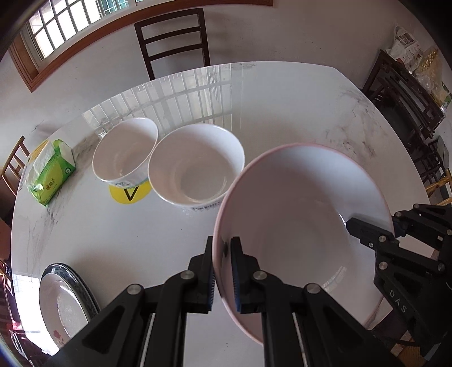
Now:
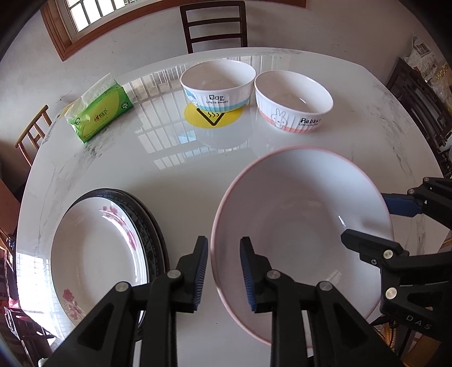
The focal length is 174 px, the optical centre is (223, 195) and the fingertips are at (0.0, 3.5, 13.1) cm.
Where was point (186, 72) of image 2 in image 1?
[101, 144]
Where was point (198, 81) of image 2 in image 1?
[111, 155]
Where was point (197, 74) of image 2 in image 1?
[110, 146]
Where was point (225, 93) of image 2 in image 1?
[124, 179]
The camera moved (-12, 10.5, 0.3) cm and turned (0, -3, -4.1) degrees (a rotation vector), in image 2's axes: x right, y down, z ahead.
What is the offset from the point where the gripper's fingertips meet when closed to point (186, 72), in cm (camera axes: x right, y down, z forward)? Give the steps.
Same point in image 1: (101, 144)
Lens distortion: too large to triangulate
Depth ≈ 22.6 cm
Right of the camera ≈ -5.9 cm
Down from the camera ≈ -19.9 cm
Offset = (right, down, depth) − fingertips = (-5.9, -19.9, 22.6) − (0.0, 3.5, 13.1) = (-5.9, -23.4, 9.5) cm
Between the fingers? no
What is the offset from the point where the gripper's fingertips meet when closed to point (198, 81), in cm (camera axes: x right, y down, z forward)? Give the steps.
Same point in image 1: (111, 155)
Lens distortion: too large to triangulate
Depth ≈ 24.7 cm
Right of the camera ≈ -4.2 cm
Down from the camera ≈ -19.3 cm
Offset = (right, down, depth) − fingertips = (-4.2, -19.3, 24.7) − (0.0, 3.5, 13.1) = (-4.2, -22.8, 11.6) cm
Between the fingers? no
